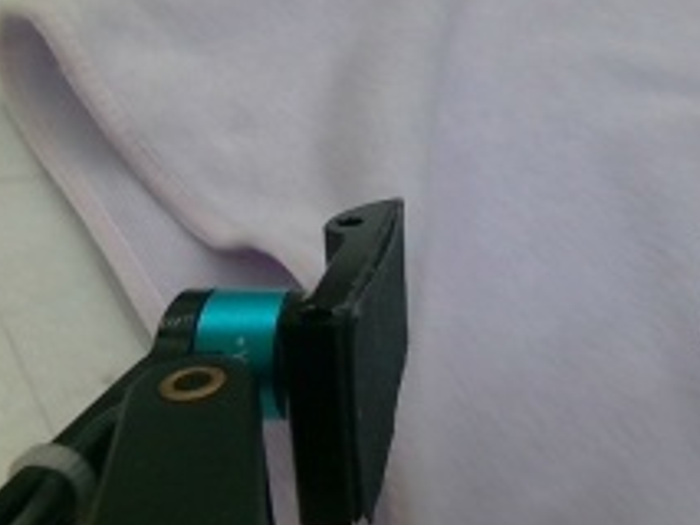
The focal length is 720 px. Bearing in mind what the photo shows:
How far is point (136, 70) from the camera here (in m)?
0.191

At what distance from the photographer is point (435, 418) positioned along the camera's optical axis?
14.5cm

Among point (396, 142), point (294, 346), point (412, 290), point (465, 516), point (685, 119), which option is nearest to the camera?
point (294, 346)

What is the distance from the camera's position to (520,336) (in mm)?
157

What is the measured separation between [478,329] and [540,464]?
33mm

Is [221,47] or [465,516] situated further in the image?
[221,47]

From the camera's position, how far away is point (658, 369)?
6.03 inches

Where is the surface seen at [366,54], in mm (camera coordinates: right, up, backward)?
(5, 59, -203)

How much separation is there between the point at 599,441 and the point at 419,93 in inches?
4.02

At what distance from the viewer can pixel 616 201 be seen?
181 mm

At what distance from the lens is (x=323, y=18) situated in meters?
0.216

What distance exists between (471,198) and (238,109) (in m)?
0.065

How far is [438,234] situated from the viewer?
17.2 centimetres

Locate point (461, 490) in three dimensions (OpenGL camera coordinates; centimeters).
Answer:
(2.1, -4.3, -13.6)

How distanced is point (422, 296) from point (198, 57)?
9.3 cm

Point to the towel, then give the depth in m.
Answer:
(681, 77), 0.216 m

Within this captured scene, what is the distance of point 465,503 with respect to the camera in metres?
0.135

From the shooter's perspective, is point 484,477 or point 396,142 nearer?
point 484,477
